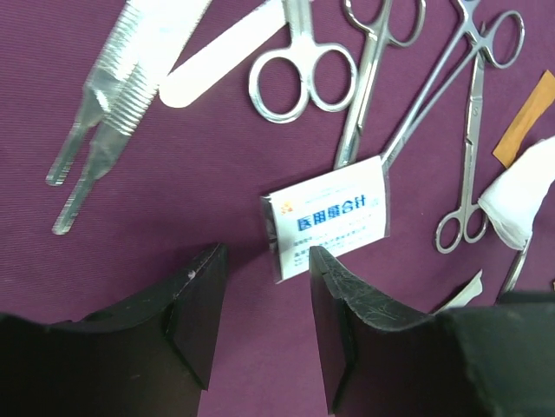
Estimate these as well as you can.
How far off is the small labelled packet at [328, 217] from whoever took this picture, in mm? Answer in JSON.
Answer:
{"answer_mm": 167}
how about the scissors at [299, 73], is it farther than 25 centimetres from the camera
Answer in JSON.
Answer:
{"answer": false}
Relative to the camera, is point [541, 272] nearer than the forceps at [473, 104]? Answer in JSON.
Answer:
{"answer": false}
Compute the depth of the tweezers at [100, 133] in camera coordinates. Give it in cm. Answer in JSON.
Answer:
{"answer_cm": 11.4}
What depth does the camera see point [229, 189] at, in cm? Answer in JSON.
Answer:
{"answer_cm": 14.2}
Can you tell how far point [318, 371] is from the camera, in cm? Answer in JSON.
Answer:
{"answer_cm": 19.9}
